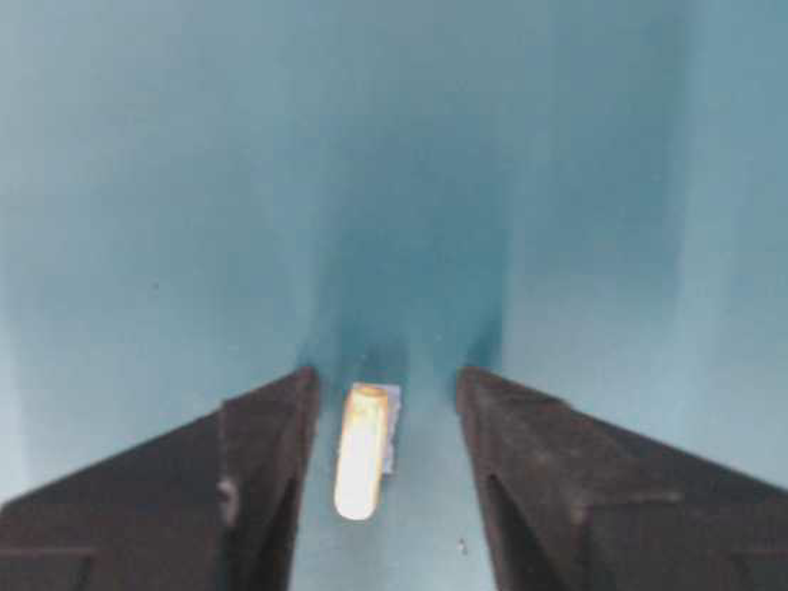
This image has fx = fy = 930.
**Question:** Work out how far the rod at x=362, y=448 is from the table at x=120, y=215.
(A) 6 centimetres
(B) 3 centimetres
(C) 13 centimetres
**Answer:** A

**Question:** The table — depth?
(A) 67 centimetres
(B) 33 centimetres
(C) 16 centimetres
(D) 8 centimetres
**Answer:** C

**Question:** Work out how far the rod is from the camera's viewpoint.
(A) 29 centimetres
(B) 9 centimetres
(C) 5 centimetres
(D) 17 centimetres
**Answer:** D

